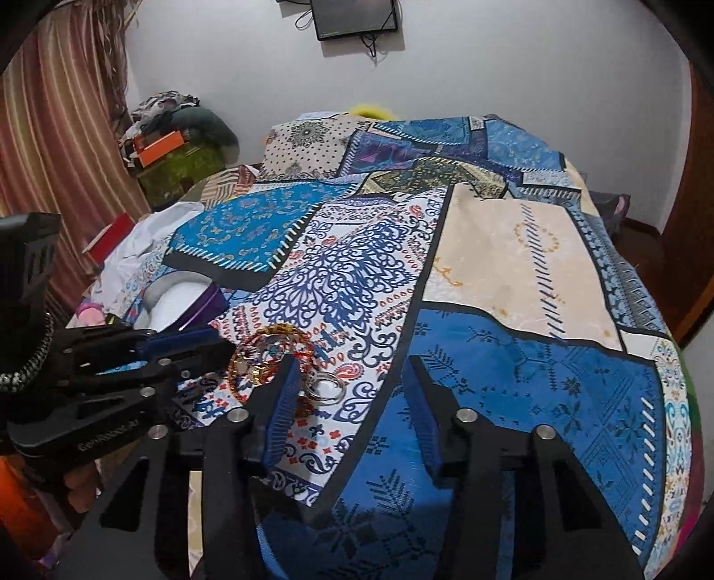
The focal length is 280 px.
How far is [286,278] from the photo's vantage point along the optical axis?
20.5cm

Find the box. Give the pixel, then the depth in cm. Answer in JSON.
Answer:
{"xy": [179, 308], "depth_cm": 22.7}

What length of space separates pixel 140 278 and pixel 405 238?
0.412m

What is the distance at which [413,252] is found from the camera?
0.214m

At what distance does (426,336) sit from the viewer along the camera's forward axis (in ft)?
0.494

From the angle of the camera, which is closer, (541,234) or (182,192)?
(541,234)

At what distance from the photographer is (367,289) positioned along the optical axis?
0.187 metres

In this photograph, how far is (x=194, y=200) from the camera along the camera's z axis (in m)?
1.003

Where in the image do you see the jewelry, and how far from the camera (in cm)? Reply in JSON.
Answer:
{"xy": [268, 353], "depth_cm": 15.9}

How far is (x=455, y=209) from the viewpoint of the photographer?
24.5cm

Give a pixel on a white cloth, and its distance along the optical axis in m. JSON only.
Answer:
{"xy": [143, 241], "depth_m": 0.676}

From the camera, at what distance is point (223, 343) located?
151 mm

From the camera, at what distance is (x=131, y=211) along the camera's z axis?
135.3 centimetres

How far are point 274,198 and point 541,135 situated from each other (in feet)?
4.777

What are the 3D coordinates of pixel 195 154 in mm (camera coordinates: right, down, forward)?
(-931, -860, 1334)

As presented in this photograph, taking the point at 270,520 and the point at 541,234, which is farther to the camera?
the point at 541,234

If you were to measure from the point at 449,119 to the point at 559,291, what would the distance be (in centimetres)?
72.6

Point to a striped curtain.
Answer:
(54,134)

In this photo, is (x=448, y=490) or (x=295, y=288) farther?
(x=295, y=288)

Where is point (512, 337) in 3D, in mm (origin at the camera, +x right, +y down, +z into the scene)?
(101, 26, 146)

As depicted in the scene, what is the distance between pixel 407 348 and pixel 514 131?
0.722m
